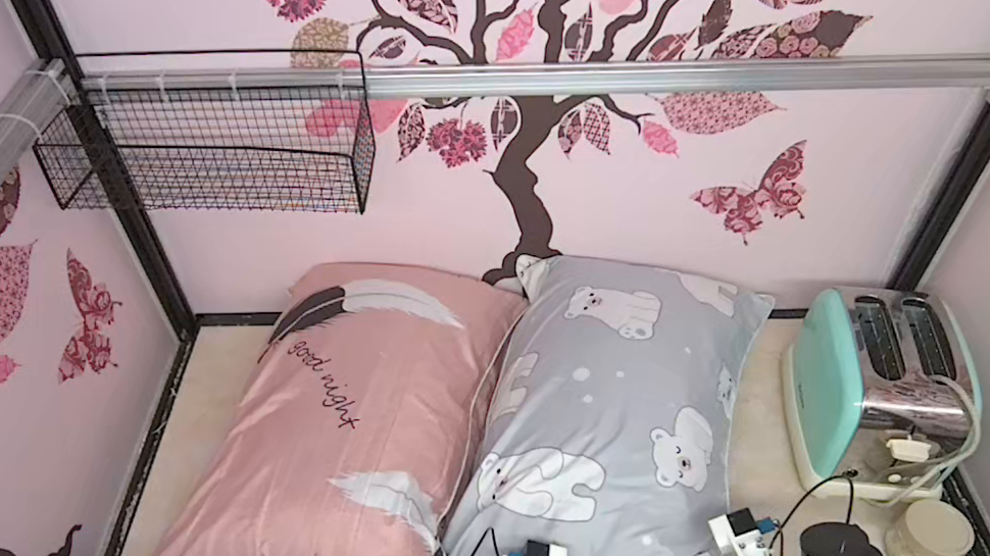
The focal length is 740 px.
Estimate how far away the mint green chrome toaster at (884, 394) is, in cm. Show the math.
Endpoints: (785, 394), (982, 394)
Physical span ≈ 24.9 cm
Apparent span = 982 - 785 = 197 px
Distance from the camera = focal length * physical span / apparent span = 740 * 24.9 / 197 = 93.5 cm
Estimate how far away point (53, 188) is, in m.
0.863
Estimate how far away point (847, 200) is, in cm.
114.9
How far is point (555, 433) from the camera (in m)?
0.892
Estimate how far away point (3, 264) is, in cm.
83.7
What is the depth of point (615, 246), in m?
1.207
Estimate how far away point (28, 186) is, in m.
0.855
